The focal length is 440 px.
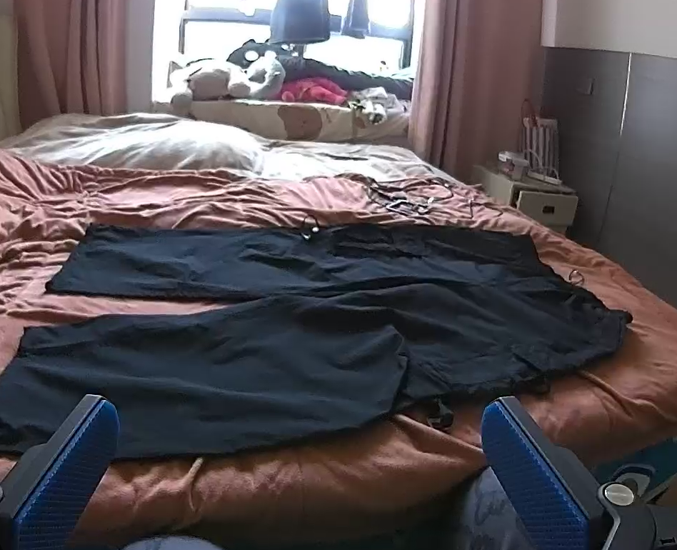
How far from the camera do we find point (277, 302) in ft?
1.895

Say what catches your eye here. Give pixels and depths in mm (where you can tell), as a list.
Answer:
- nightstand (535, 196): 1765 mm
- cluttered window sill (292, 88)
- pillow (143, 146): 1171 mm

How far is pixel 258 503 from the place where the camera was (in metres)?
0.315

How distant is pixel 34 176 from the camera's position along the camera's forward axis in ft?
2.974

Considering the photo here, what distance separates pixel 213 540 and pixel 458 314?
1.449 feet

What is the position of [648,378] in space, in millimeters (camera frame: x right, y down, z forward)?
(457, 150, 510)

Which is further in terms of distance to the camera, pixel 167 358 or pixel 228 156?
pixel 228 156

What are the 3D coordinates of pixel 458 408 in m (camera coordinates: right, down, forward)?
(0.127, 0.138, 0.429)

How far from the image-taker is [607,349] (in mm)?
551

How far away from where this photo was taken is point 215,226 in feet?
2.812

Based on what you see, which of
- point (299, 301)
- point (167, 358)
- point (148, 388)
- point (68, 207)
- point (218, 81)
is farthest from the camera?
point (218, 81)

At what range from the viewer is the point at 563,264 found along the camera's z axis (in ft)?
2.942

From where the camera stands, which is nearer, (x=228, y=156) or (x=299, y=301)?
(x=299, y=301)

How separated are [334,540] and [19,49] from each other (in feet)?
6.282

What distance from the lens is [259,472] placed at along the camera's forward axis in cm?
33.2

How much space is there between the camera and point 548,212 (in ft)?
5.949

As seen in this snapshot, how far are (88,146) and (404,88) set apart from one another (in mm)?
1538

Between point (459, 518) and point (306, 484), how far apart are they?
0.504 feet
